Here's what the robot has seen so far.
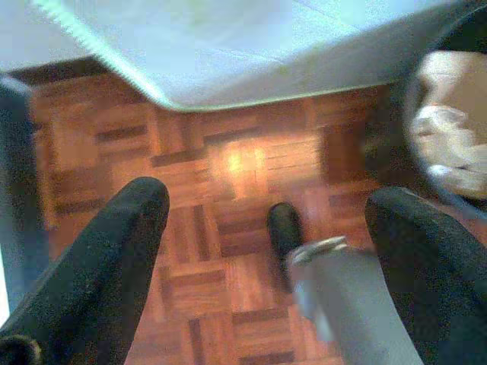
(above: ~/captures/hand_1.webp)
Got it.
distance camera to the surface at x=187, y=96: 56.6 centimetres
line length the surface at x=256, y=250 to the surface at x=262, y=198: 10.9 centimetres
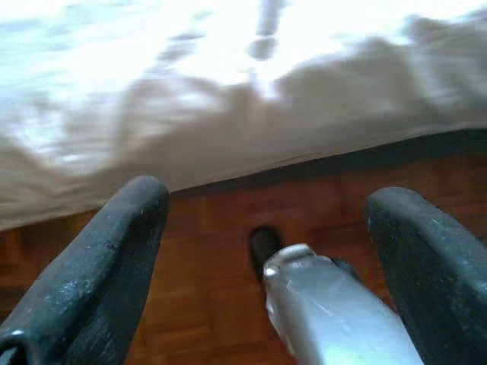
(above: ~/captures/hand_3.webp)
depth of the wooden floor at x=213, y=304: 71.5 centimetres
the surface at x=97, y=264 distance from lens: 6.0 centimetres
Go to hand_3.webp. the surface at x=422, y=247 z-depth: 7.2 centimetres
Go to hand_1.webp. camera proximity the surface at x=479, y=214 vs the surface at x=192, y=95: the surface at x=479, y=214
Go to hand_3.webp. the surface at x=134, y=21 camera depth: 21.2 centimetres
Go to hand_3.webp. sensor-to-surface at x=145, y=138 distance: 23.1 centimetres
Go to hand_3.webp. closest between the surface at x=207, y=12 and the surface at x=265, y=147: the surface at x=207, y=12
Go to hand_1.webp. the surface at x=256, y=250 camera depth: 64.5 centimetres
